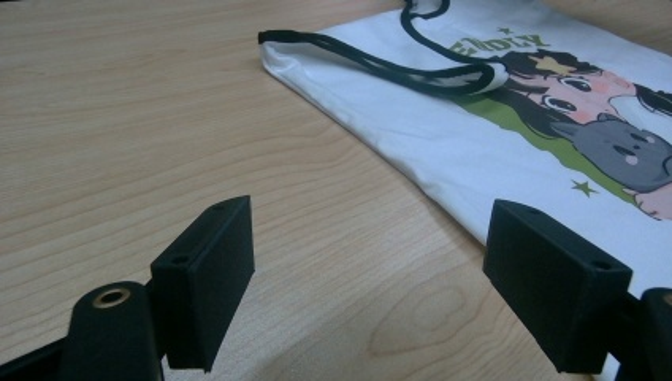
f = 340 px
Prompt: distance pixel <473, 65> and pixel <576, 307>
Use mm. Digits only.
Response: 200

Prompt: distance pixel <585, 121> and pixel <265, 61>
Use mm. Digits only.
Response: 230

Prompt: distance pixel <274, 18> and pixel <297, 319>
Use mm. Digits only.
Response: 325

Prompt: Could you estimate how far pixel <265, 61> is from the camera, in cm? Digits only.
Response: 26.2

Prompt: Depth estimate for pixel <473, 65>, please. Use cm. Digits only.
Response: 22.9

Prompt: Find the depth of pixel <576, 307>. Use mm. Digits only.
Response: 65

